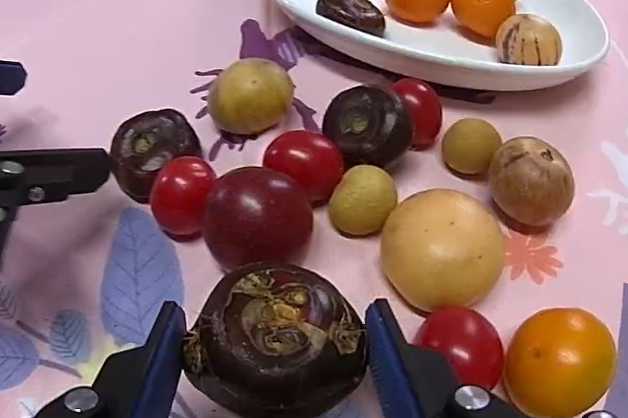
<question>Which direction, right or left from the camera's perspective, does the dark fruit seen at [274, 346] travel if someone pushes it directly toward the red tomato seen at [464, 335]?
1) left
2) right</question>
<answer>2)</answer>
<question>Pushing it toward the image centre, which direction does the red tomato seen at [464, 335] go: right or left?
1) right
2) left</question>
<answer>2)</answer>
